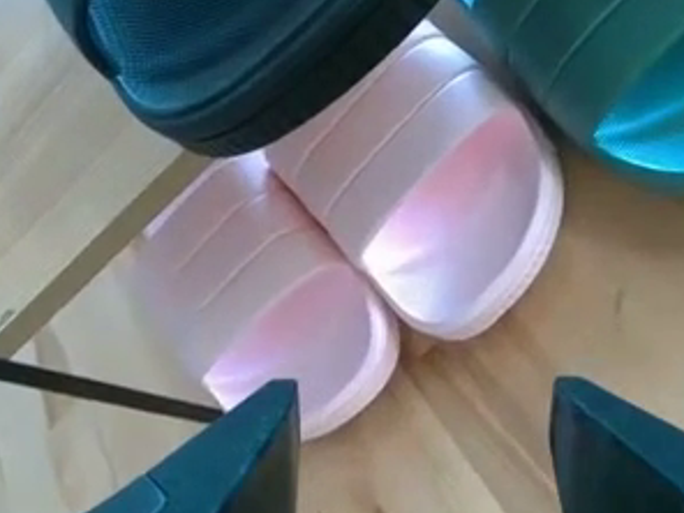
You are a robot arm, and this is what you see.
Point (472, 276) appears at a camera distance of 290 millimeters.
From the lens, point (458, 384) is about 315 millimeters away.
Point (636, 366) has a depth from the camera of 274 millimeters.
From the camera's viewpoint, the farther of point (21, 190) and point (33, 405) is point (33, 405).
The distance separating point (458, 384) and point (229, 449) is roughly 246 millimeters.
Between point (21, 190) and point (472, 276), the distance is 174 millimeters.
